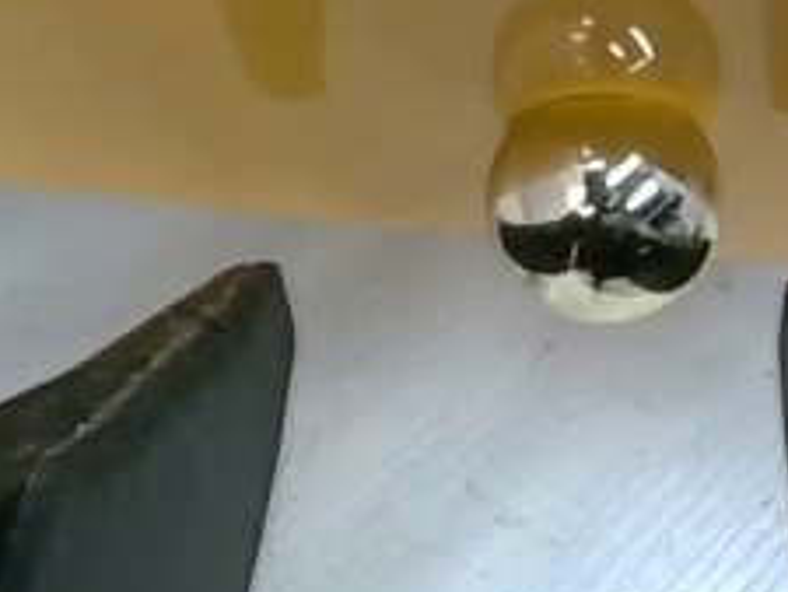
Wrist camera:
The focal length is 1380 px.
In reality, the small brass knob at <600, 180> is 0.021 m wide.
The z-distance from the camera to the small brass knob at <600, 180> is 0.125 m.
